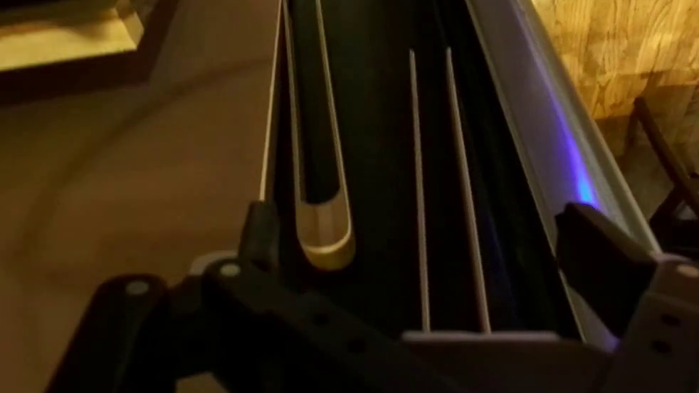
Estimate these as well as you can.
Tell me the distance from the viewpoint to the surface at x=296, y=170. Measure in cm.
27.2 cm.

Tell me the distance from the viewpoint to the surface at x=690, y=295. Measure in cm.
11.2 cm.

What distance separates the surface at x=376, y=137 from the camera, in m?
0.304 m.

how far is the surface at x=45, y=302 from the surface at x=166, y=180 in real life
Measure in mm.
79 mm.

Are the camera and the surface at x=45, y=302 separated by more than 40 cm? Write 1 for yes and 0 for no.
0

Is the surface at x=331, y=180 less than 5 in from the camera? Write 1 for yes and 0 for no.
0

